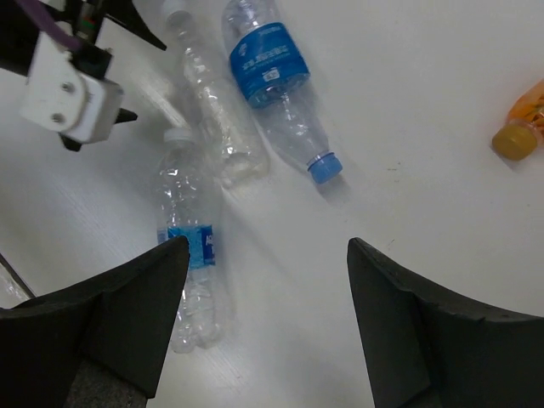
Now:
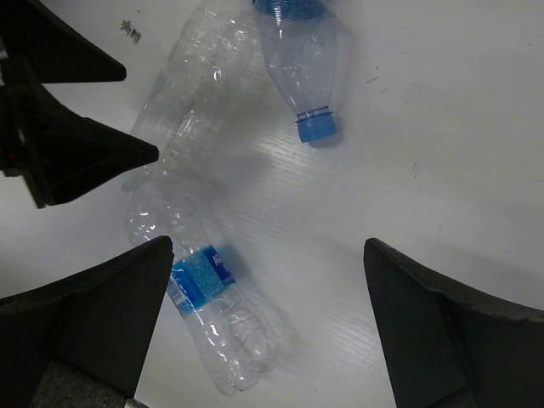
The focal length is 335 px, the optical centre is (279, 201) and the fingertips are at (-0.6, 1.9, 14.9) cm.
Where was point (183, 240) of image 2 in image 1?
[191, 209]
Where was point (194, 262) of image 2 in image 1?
[190, 233]
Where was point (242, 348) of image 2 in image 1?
[190, 318]
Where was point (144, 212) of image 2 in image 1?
[171, 172]
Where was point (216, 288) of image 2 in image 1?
[196, 263]
